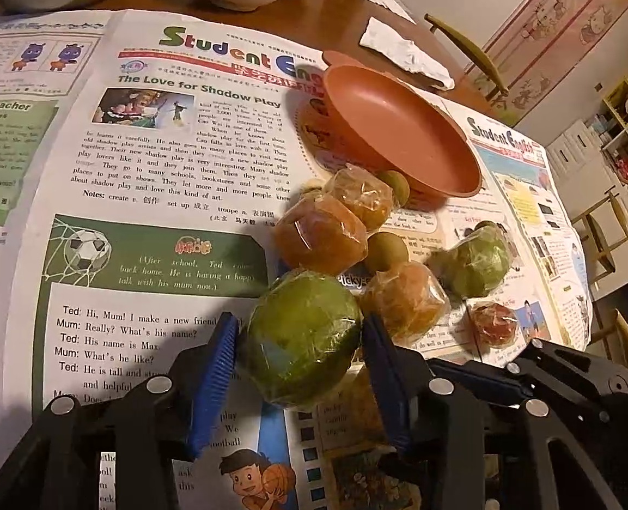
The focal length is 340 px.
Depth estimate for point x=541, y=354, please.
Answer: Roughly 14.4 cm from the viewpoint.
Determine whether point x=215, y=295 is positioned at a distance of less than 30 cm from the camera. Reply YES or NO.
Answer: YES.
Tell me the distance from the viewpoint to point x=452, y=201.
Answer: Its depth is about 26.7 cm.
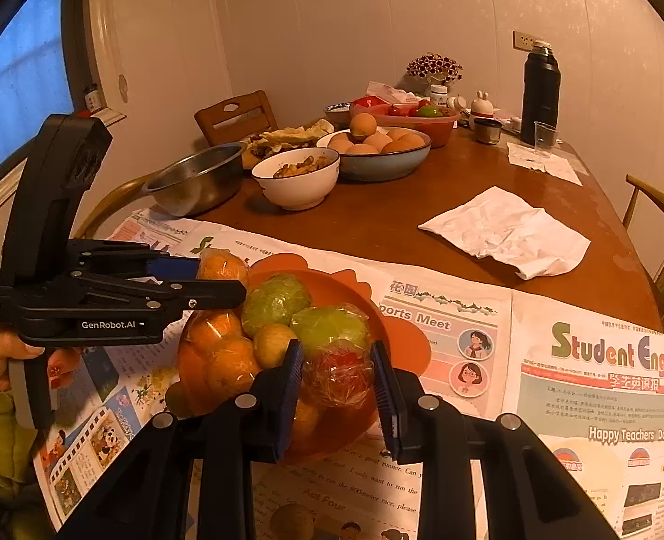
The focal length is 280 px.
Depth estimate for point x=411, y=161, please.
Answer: Roughly 36.2 cm from the viewpoint.
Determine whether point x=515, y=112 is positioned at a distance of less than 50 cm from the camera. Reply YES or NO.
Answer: NO.
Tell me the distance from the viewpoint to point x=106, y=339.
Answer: Its depth is about 9.0 cm.
